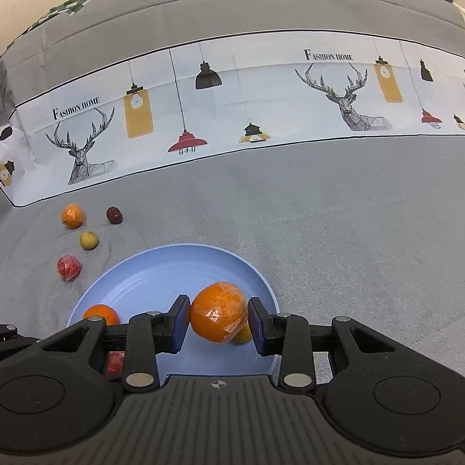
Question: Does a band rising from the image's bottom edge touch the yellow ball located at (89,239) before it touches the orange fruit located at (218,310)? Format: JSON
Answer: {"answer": "no"}

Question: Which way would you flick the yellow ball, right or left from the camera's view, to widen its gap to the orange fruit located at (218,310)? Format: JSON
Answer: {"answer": "left"}

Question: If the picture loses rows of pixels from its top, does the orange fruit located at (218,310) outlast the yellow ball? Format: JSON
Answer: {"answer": "yes"}

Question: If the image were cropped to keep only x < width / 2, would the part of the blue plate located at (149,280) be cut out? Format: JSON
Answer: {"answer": "no"}

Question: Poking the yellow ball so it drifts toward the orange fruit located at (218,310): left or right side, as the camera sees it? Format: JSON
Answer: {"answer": "left"}

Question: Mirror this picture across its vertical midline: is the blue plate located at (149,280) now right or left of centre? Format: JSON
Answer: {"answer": "right"}

